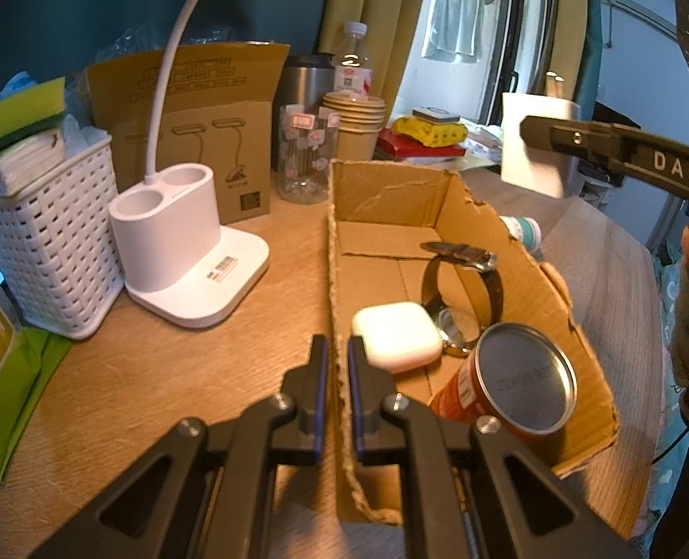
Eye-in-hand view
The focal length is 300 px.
The distance between the lens and the open cardboard box at (384, 193) is 0.273 m.
The distance between the lens and the white earbud case at (396, 336) is 0.161 m.
The distance between the lens and the charger at (535, 154) is 0.129 m.
